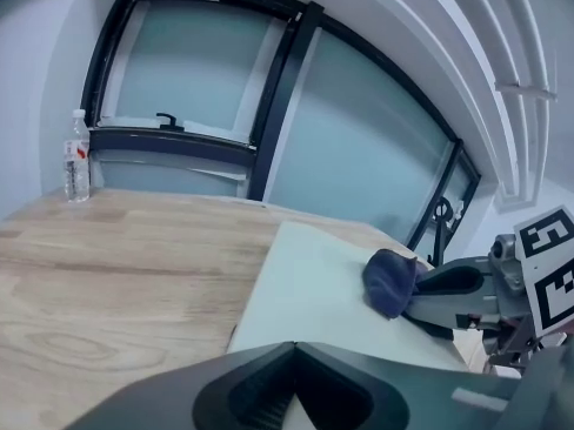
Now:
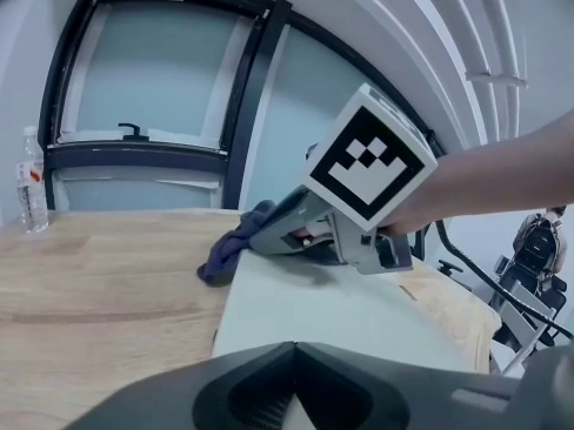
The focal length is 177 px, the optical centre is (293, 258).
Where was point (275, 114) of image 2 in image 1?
[304, 114]
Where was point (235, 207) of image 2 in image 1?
[260, 199]
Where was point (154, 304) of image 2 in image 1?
[184, 266]
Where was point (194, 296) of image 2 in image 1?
[218, 263]
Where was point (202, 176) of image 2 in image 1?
[231, 168]
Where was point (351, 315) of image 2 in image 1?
[345, 287]
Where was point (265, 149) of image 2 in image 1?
[292, 147]
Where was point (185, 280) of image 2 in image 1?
[211, 251]
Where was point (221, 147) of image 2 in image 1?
[251, 142]
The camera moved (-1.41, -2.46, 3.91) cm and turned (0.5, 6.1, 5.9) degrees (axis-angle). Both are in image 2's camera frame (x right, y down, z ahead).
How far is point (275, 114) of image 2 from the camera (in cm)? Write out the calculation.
In image 1: (304, 114)
Lens distortion: too large to triangulate
Depth ≈ 77.9 cm
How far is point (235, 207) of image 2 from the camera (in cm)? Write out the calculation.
In image 1: (260, 199)
Lens distortion: small
With the camera's turn undone = (260, 199) rotated by (-0.5, -6.1, -5.9) degrees = (234, 204)
Shift in y = 204 - 207 = -3 px, too small to triangulate
Depth ≈ 84.1 cm
